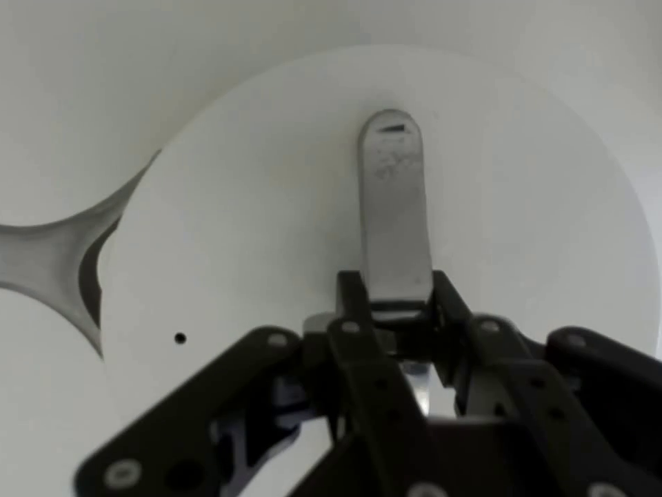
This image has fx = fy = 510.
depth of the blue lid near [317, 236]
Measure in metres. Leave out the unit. Not in the image
